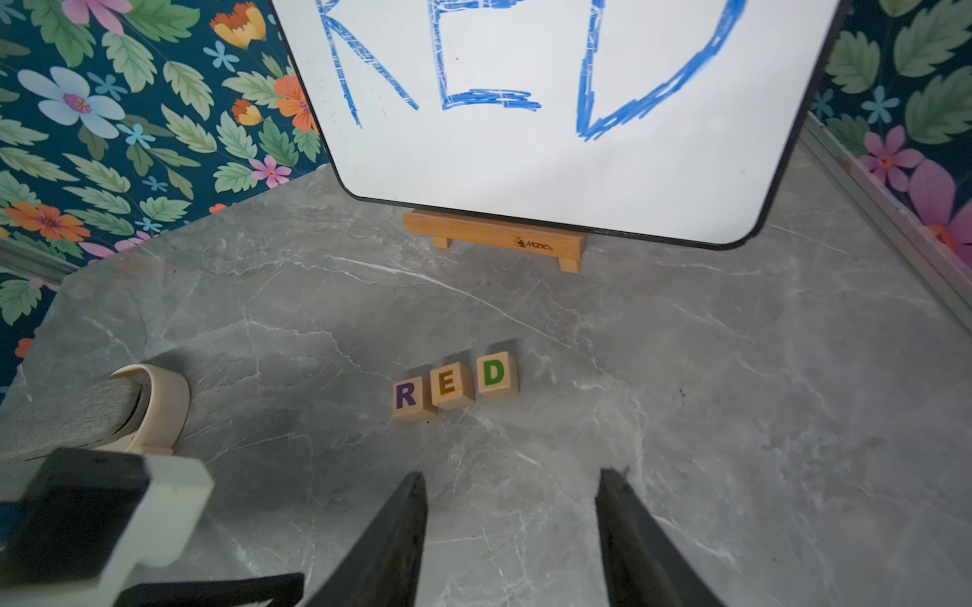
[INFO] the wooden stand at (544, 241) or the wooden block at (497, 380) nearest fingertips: the wooden block
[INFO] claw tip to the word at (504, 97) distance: 26.0 cm
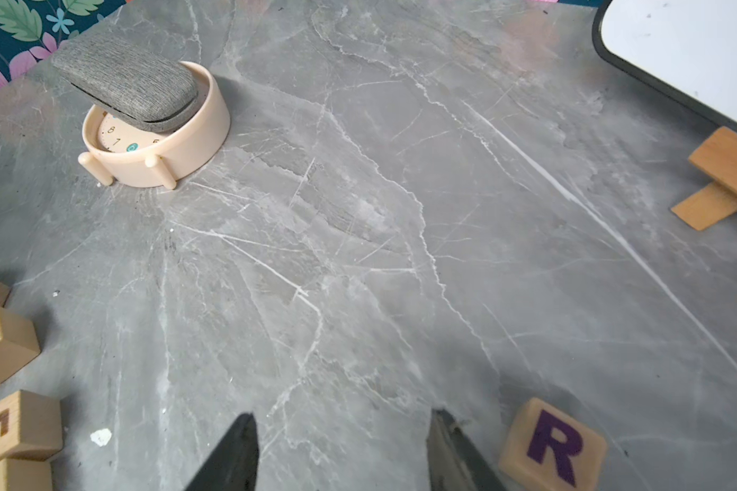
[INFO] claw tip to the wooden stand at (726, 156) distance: 23.5 cm
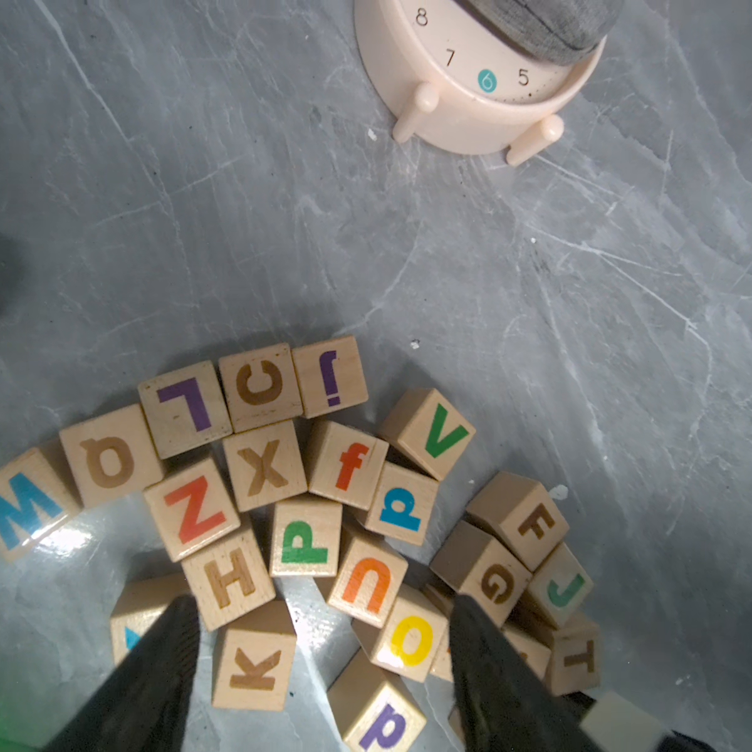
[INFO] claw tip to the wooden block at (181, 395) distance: 9.9 cm
